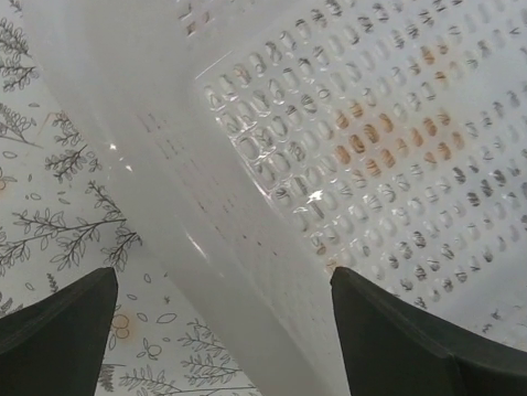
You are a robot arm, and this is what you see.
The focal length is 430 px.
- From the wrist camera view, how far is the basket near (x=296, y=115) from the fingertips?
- 4.4in
